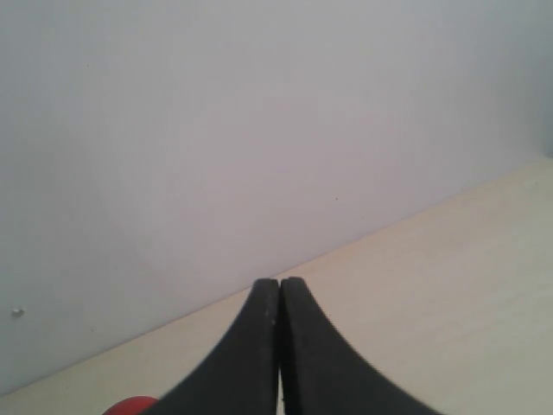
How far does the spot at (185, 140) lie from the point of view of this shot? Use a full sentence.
The spot at (185, 140) appears at a camera distance of 0.588 m.
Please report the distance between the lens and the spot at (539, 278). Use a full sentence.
The spot at (539, 278) lies at roughly 0.443 m from the camera.
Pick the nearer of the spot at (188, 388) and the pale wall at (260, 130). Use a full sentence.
Depth-wise, of the spot at (188, 388) and the pale wall at (260, 130), the nearer is the spot at (188, 388).
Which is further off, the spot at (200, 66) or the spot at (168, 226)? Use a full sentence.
Of the spot at (200, 66) and the spot at (168, 226), the one farther from the camera is the spot at (168, 226).
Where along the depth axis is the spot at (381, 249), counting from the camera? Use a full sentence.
The spot at (381, 249) lies at roughly 0.634 m from the camera.
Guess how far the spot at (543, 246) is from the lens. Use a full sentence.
The depth of the spot at (543, 246) is 0.488 m.
